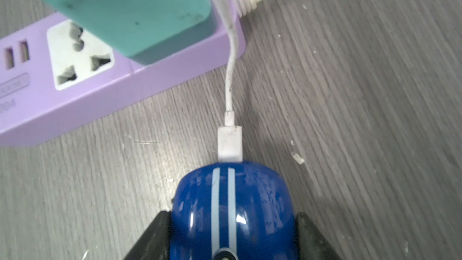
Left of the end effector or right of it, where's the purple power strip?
left
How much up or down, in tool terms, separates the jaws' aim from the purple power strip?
up by 40 mm
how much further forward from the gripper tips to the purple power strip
about 26 mm
